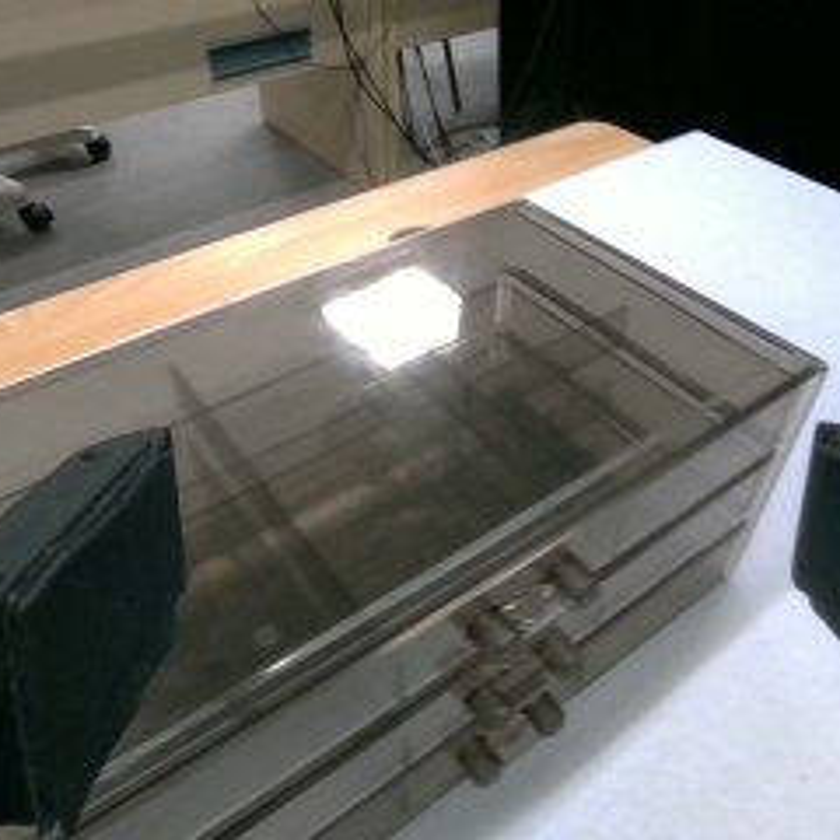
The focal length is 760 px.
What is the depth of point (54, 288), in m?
1.459
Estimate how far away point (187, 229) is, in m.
1.623
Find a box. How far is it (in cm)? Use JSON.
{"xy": [362, 509], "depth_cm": 18.7}
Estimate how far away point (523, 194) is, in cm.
53.6
